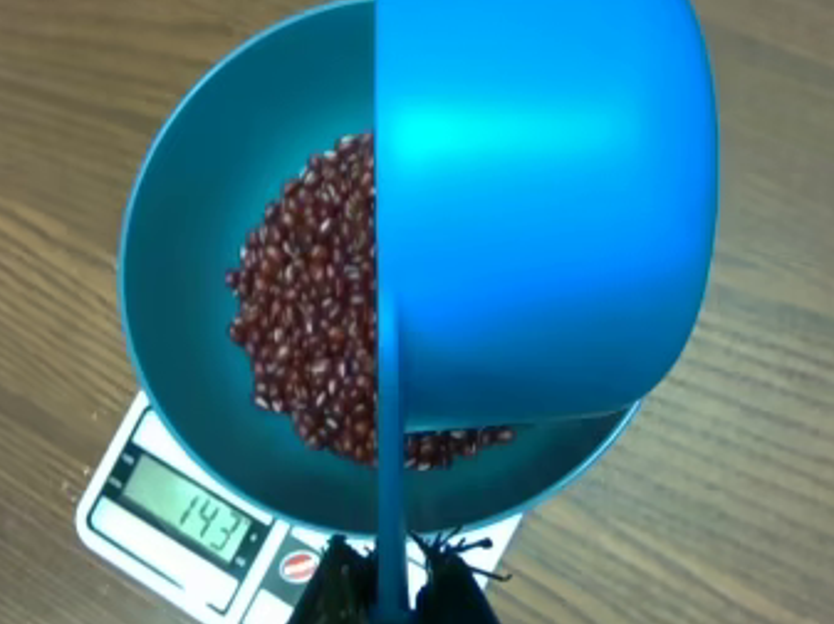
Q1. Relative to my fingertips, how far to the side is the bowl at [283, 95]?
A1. Measured sideways from the fingers, the position of the bowl at [283, 95] is 4.8 centimetres left.

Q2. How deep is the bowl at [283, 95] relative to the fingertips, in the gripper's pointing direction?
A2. Along the tool axis, the bowl at [283, 95] sits beyond the tool tip by 21.0 centimetres.

